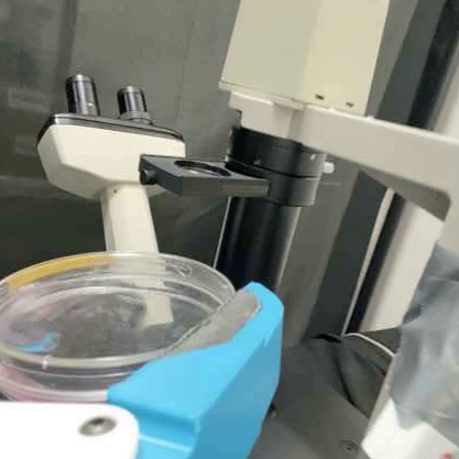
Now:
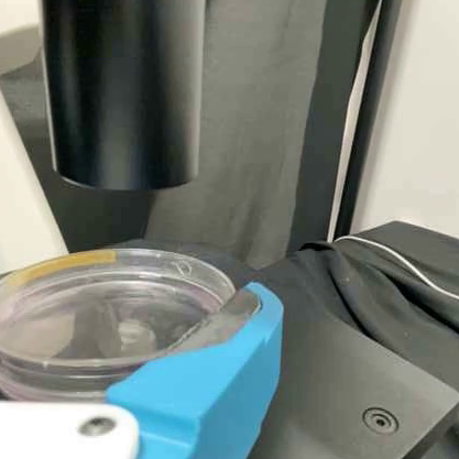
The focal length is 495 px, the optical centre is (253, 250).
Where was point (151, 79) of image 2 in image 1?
[266, 259]
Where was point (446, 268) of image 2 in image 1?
hidden
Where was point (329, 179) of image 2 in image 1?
[348, 284]
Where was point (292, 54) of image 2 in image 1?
[332, 184]
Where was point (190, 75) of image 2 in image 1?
[282, 257]
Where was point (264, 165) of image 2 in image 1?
[296, 264]
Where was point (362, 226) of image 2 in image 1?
[369, 327]
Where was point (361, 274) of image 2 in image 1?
[361, 368]
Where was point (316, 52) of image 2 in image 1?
[351, 184]
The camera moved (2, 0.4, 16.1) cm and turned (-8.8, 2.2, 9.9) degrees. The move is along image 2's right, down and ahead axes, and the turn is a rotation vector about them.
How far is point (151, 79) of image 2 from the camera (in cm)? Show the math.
In image 1: (266, 259)
Lens distortion: small
With the camera's turn undone = (266, 259) rotated by (8.8, -2.2, -9.9) degrees = (242, 182)
Disparity in y = 182 - 79 = 103 px
Pixels from centre = 182 - 250 = -68 px
Depth = (focal length · move down - pixels from centre · move ahead) / disparity = (495 · 0.4 - (-68) · 16.1) / 103 = (198 - (-1094.8)) / 103 = 1292.8 / 103 = 12.6 cm
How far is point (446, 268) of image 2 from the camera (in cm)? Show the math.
In image 1: hidden, so can't triangulate
Estimated depth ≈ 65.5 cm
